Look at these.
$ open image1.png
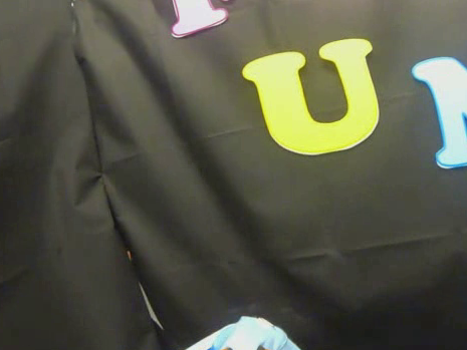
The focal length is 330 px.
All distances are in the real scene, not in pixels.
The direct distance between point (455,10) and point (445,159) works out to 46.2 cm.
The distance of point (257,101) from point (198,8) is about 38.2 cm.
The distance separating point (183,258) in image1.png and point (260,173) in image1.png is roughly 34.5 cm.
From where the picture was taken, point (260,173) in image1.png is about 83.8 cm away.
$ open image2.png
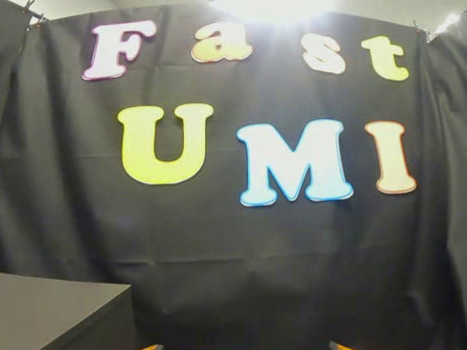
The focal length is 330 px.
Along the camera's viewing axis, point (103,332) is 33.3 cm out.
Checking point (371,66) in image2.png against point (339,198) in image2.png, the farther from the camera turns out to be point (371,66) in image2.png.
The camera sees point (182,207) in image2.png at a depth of 102.6 cm.
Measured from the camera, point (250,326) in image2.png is 92.3 cm away.
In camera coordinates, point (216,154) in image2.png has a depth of 106.8 cm.
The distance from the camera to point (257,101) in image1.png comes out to 83.0 cm.
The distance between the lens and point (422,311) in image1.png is 70.3 cm.
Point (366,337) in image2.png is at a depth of 92.4 cm.
